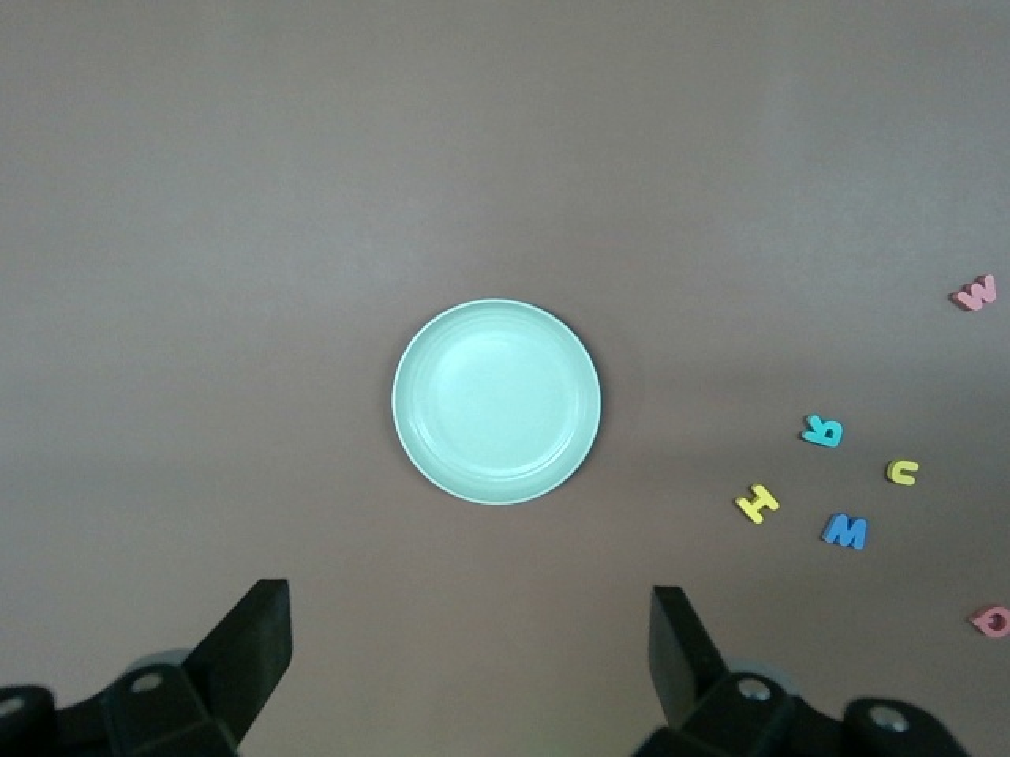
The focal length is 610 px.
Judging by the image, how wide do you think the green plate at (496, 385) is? roughly 198 mm
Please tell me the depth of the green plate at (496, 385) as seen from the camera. Maybe 603 mm.
